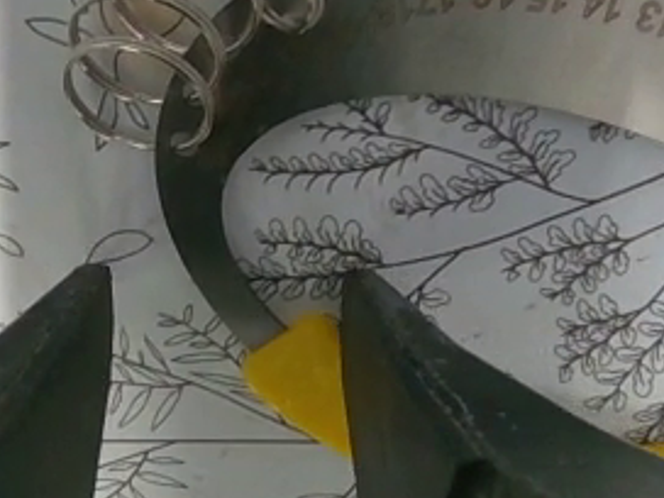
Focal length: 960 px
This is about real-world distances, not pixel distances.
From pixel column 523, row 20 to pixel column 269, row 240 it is five centimetres.
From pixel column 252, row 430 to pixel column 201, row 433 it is one centimetre.
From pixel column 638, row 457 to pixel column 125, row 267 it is nine centimetres.
